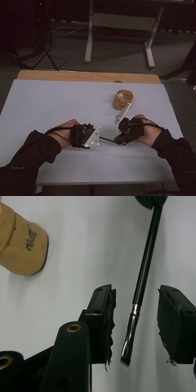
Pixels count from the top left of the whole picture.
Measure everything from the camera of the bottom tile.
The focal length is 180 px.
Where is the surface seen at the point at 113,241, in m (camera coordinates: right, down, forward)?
(0.019, -0.065, 0.218)

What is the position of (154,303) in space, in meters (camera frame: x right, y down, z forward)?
(0.056, 0.009, 0.169)

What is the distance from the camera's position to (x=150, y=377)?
0.511ft

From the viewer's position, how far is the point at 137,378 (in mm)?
162

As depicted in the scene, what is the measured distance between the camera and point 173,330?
0.253ft

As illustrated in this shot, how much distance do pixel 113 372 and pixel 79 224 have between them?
0.668 feet

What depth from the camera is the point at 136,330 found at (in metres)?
0.174

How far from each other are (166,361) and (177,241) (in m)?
0.116

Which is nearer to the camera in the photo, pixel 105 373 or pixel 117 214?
pixel 105 373

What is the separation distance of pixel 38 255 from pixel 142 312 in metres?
0.180

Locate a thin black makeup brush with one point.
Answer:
(145, 265)

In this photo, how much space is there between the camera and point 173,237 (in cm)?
17.3

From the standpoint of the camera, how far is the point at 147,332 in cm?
16.7

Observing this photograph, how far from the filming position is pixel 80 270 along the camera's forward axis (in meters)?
0.239

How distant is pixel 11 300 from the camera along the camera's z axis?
31.9 centimetres

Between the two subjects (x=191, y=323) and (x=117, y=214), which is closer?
(x=191, y=323)

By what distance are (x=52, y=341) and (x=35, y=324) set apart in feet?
0.149

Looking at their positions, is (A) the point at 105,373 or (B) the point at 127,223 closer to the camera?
(A) the point at 105,373
